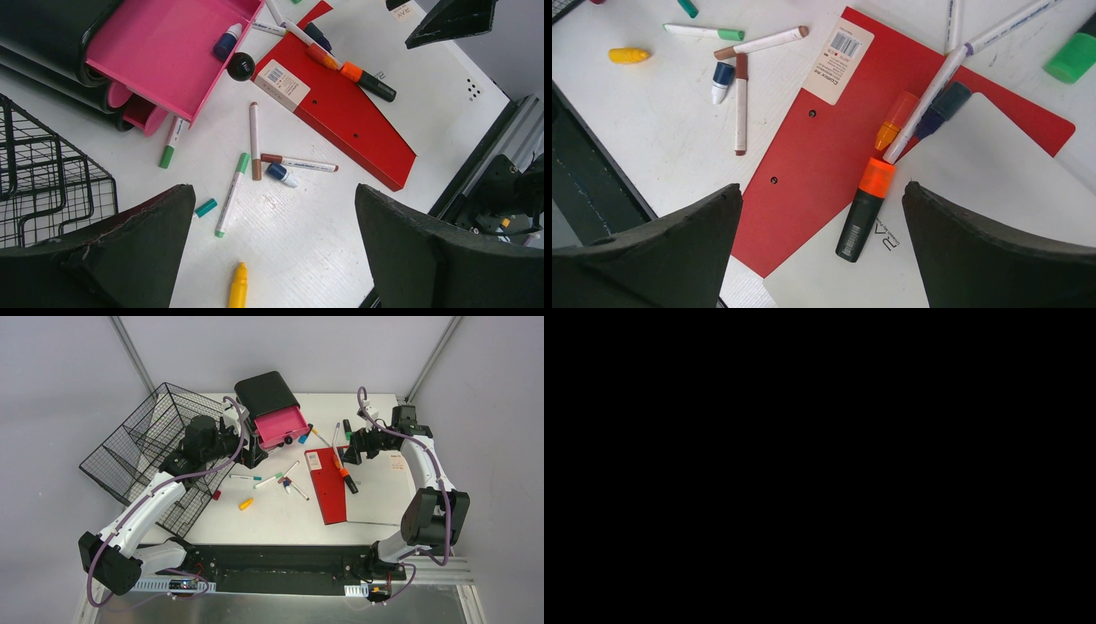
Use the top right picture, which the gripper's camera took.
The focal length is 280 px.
**Question:** What's the lateral misalignment of the green highlighter at x=1072, y=57 relative to the jaws?
**Answer:** Right 0.201 m

**Question:** hmm, the orange-capped black highlighter at x=866, y=208... left of my hand or right?
**Answer:** Right

**Question:** Along the viewing direction, how far away is the orange-capped black highlighter at x=866, y=208?
**Answer:** 0.264 m

**Question:** How far is the green highlighter at x=1072, y=57 beyond where the jaws currently end, along the gripper axis?
**Answer:** 0.121 m

